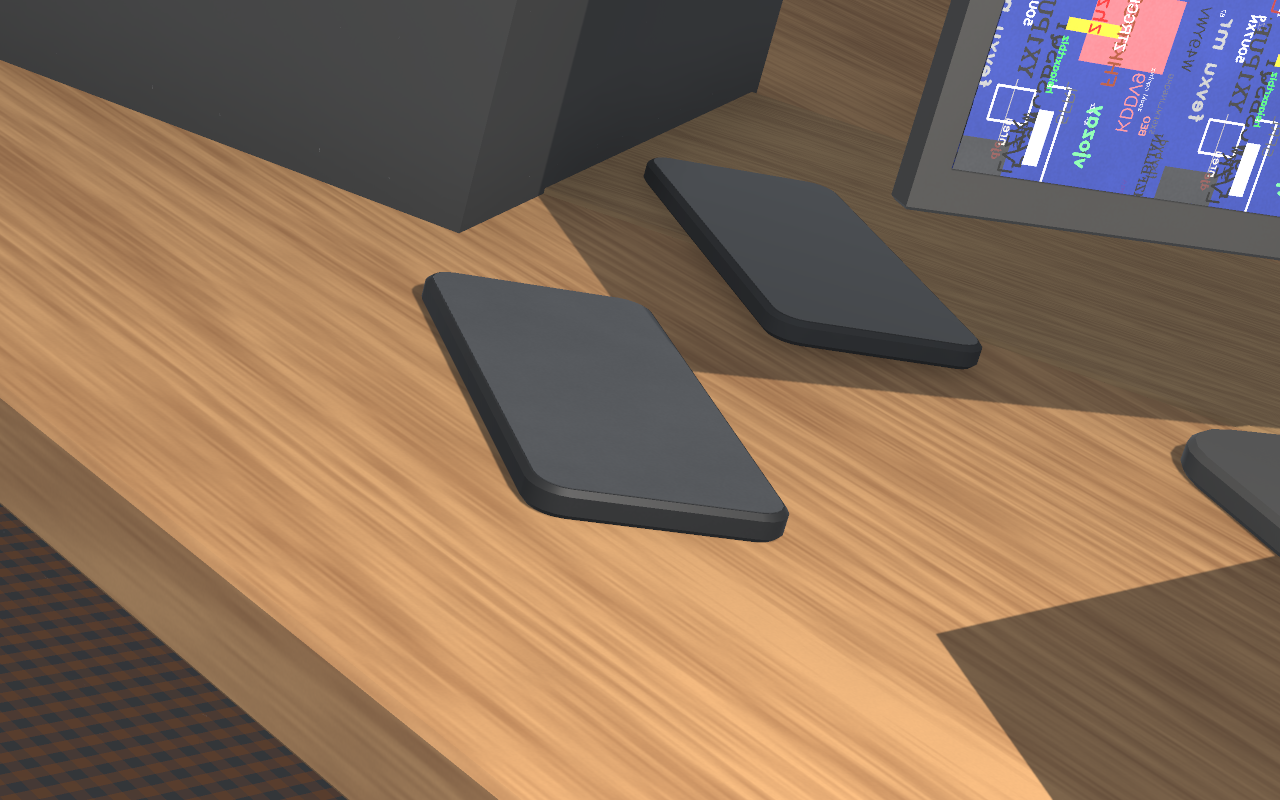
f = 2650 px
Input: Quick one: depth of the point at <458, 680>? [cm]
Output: 55.6
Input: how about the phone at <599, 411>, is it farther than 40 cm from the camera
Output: yes
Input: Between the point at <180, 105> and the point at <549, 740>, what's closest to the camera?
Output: point at <549, 740>
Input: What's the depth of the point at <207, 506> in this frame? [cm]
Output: 60.2
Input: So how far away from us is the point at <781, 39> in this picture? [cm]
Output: 120.8
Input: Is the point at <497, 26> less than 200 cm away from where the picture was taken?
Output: yes
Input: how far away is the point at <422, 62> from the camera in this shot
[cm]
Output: 81.9
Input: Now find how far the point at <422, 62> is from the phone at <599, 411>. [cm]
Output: 17.2
